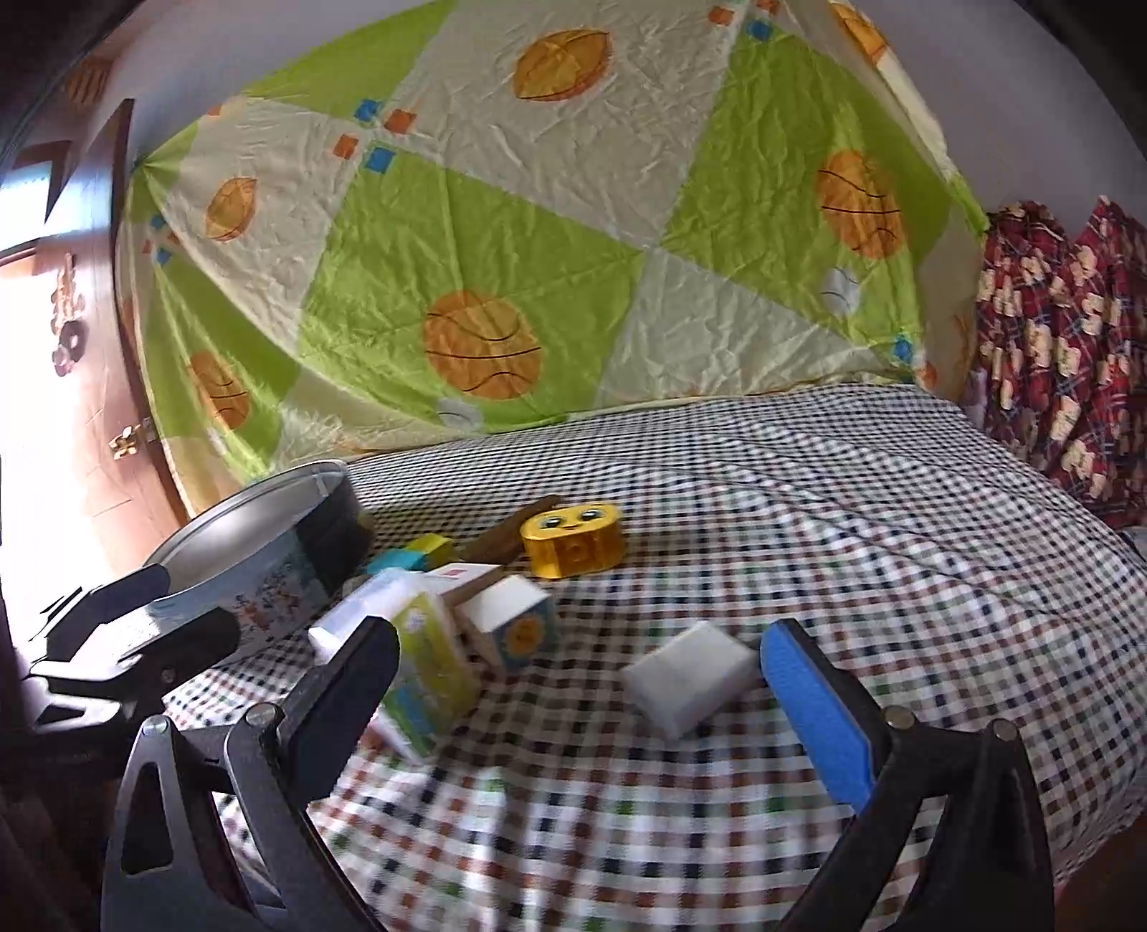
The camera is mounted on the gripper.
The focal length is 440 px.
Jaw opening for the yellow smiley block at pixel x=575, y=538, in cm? 6.2 cm.
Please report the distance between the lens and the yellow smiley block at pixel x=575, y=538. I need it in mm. 272 mm.
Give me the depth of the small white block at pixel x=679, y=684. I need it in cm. 16.2 cm.
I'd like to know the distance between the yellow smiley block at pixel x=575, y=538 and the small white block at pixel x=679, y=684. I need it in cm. 12.7 cm.
